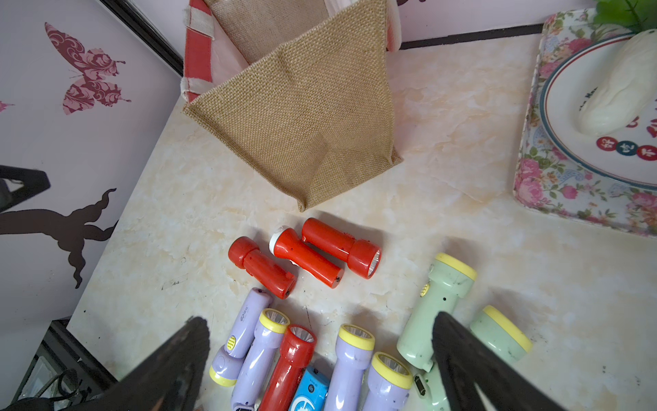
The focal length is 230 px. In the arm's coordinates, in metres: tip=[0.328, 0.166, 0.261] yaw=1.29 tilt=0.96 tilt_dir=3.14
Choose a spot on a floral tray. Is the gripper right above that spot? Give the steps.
Floral tray: pixel (557, 189)
Spot straight below the gripper: (390, 320)
Offset right in the image ≈ 0.220 m
Offset up in the image ≈ 0.138 m
Image right, in the arm's axes = (cos(yaw), sin(yaw)) = (cos(1.29), sin(1.29)) = (0.277, 0.961)
Image up, in the arm's axes = (-sin(yaw), cos(yaw)) = (-0.961, 0.277)
Move = offset right × image right + offset up × image up = 0.220 × (0.277, 0.961) + 0.138 × (-0.961, 0.277) = (-0.072, 0.250) m
New position = tip + move = (0.328, 0.166) + (-0.072, 0.250) = (0.256, 0.416) m
Length of the move = √((-0.072)² + 0.250²) = 0.260 m
Lined up (within 0.02 m)? 0.260 ≥ 0.02, so no
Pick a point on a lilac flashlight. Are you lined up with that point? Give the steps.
Lilac flashlight: pixel (229, 358)
Spot straight below the gripper: (390, 320)
Offset right in the image ≈ -0.229 m
Offset up in the image ≈ -0.049 m
Image right, in the arm's axes = (cos(yaw), sin(yaw)) = (cos(1.29), sin(1.29)) = (0.277, 0.961)
Image up, in the arm's axes = (-sin(yaw), cos(yaw)) = (-0.961, 0.277)
Move = offset right × image right + offset up × image up = -0.229 × (0.277, 0.961) + (-0.049) × (-0.961, 0.277) = (-0.016, -0.234) m
New position = tip + move = (0.328, 0.166) + (-0.016, -0.234) = (0.312, -0.068) m
Length of the move = √((-0.016)² + (-0.234)²) = 0.235 m
Lined up (within 0.02 m)? 0.235 ≥ 0.02, so no
